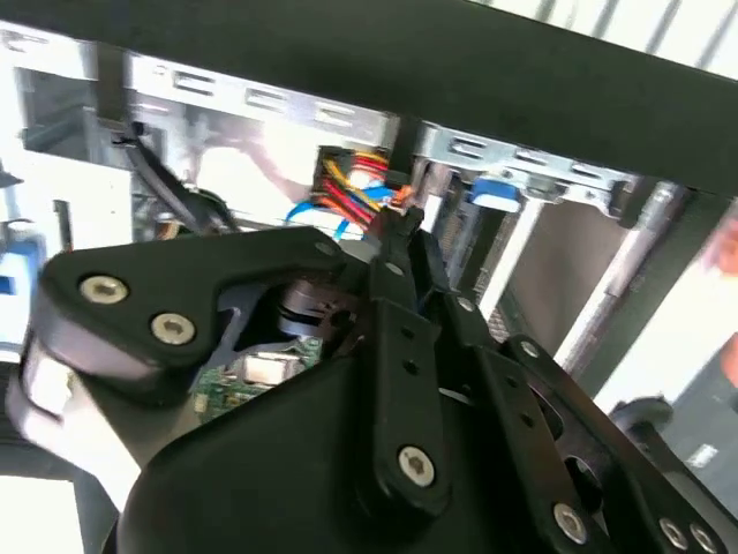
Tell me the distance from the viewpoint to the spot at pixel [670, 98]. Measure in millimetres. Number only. 145
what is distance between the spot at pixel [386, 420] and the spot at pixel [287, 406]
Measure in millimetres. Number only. 18
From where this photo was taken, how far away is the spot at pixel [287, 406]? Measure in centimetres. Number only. 7.7
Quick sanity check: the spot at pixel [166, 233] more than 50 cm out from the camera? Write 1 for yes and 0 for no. 0
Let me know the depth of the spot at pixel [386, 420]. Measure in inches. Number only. 2.8
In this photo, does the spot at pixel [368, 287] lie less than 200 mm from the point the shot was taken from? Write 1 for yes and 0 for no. 1
